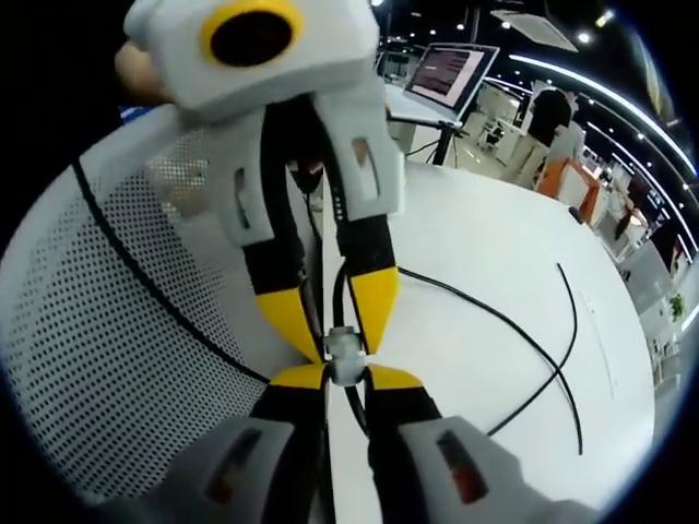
Q: Tell me which of the gland at <344, 356> and the spot at pixel <274, 80> is more distant from the lens.
A: the gland at <344, 356>
Q: Quick one: depth of the spot at pixel <379, 306> in cm? Round it.
A: 10 cm
Q: I need to know: is the spot at pixel <329, 324> nearer the camera than the spot at pixel <331, 106> is? Write 1 for yes and 0 for no.
A: 0
Q: Is the spot at pixel <499, 114> in front of the spot at pixel <392, 171>, as seen from the camera? Write 1 for yes and 0 for no.
A: 0
